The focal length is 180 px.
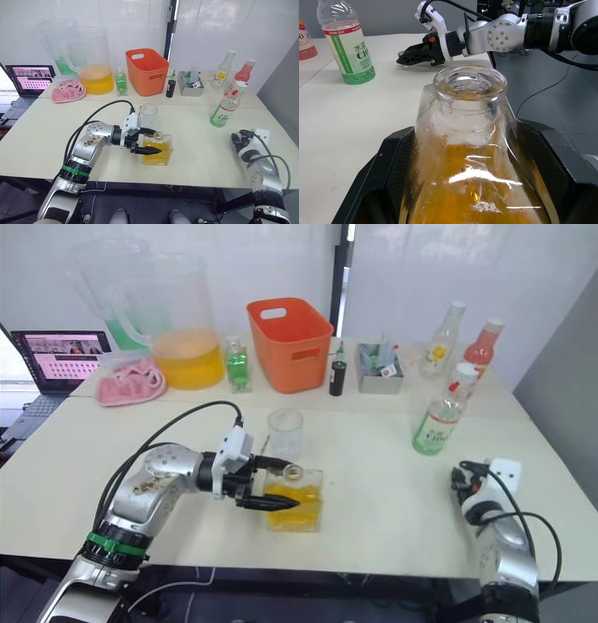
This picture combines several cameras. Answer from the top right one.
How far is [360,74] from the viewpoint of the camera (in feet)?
1.17

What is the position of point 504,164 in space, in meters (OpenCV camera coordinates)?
(0.024, 0.022, 0.077)

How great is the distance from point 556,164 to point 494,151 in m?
0.02

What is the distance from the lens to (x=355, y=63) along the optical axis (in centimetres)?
34.3

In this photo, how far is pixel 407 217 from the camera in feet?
0.23

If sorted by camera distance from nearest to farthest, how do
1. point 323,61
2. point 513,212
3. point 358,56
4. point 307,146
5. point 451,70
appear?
point 513,212, point 451,70, point 307,146, point 358,56, point 323,61

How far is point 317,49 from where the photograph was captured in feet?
1.76

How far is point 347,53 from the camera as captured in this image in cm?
32.9

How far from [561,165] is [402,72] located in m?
0.37

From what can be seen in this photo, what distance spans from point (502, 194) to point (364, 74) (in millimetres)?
361

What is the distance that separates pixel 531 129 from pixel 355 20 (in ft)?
1.20

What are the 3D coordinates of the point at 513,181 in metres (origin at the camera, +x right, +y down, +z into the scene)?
(0.026, 0.027, 0.072)

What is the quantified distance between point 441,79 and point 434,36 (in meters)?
0.28

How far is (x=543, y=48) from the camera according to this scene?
12.53 inches

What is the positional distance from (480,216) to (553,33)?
319 millimetres

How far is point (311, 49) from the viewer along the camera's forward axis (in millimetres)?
481

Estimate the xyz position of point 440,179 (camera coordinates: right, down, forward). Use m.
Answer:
(-0.003, 0.027, 0.074)

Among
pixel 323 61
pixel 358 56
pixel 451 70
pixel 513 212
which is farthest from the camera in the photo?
pixel 323 61

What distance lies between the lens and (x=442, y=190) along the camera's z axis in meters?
0.07

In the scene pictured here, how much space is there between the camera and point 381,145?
7.4cm

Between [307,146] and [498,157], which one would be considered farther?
[307,146]

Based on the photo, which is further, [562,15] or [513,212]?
[562,15]

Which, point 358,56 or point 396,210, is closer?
point 396,210
